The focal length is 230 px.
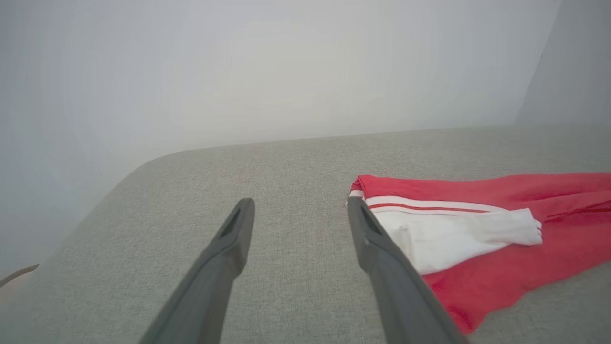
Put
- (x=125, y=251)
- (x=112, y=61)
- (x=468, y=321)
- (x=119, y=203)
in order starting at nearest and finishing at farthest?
(x=468, y=321), (x=125, y=251), (x=119, y=203), (x=112, y=61)

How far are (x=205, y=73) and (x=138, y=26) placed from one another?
15.8 centimetres

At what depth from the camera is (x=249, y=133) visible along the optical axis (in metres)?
0.63

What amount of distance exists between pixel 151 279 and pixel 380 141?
1.312ft

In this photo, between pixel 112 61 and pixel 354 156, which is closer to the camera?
pixel 354 156

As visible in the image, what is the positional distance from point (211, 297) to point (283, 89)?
579 millimetres

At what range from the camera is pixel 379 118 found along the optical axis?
638 millimetres

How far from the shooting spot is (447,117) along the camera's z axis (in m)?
0.65

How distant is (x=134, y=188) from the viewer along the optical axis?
392 mm

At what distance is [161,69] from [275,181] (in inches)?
16.99

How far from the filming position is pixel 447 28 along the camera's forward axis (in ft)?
1.74

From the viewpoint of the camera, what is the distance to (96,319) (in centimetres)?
20.3

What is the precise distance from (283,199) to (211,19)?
44.6 cm

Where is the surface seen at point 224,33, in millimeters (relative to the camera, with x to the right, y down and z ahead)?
(-179, -326, 502)

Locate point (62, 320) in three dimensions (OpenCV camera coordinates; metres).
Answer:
(-0.230, 0.130, 0.205)

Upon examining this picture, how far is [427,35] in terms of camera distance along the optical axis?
53.5cm

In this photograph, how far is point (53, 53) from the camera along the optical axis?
486 millimetres

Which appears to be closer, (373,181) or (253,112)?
(373,181)

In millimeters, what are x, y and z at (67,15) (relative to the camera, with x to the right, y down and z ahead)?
(-502, -353, 451)

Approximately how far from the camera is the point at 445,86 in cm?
60.4

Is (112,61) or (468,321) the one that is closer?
(468,321)

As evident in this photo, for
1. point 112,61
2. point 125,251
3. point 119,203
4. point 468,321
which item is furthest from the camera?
point 112,61

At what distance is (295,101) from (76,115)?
0.56m
